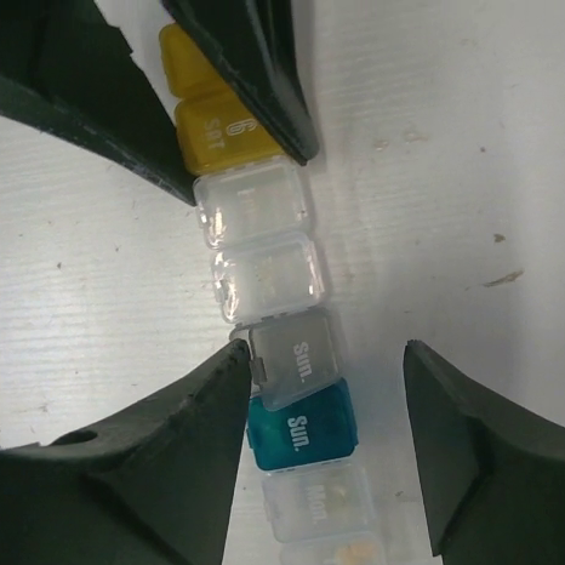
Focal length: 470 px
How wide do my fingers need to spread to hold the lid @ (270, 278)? 2.8cm
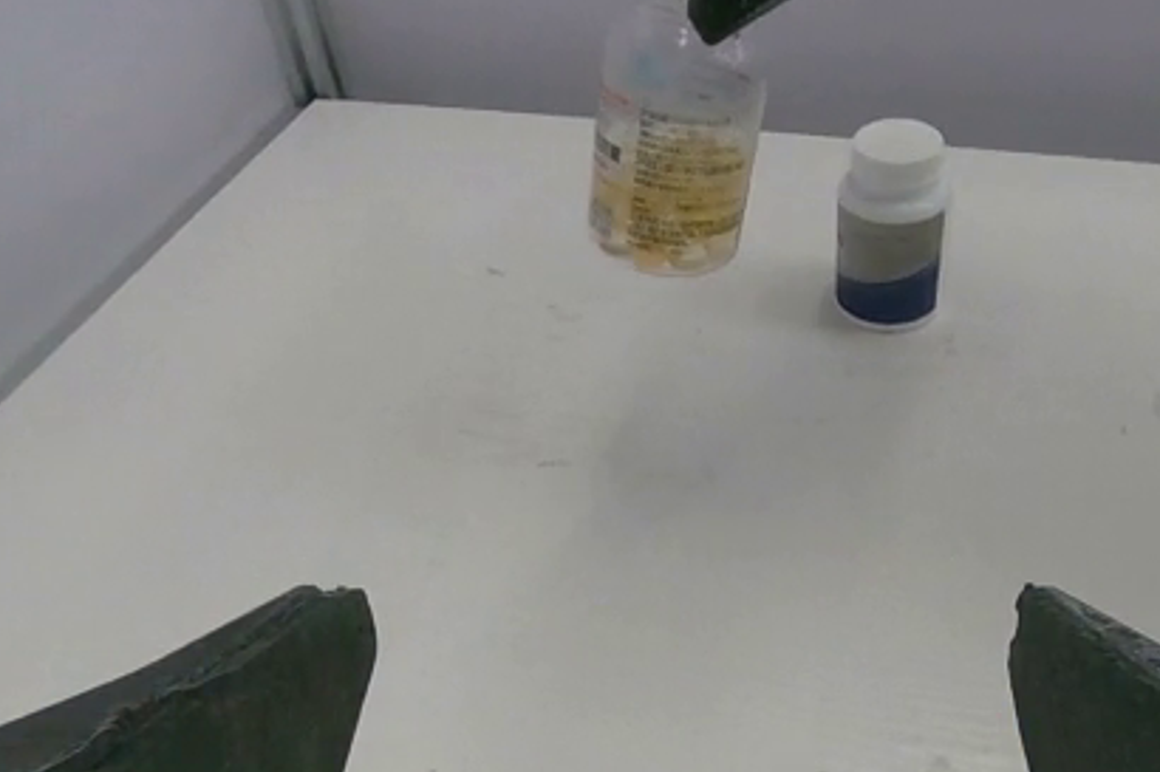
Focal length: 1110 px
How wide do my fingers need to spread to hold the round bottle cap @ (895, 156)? 3.8cm
